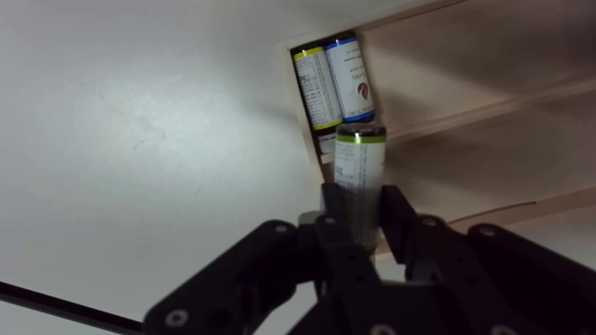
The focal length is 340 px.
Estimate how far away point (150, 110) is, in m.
0.27
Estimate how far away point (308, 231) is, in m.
0.13
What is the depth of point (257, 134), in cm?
27.7
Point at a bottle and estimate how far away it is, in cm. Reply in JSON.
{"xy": [358, 163], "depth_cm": 16.2}
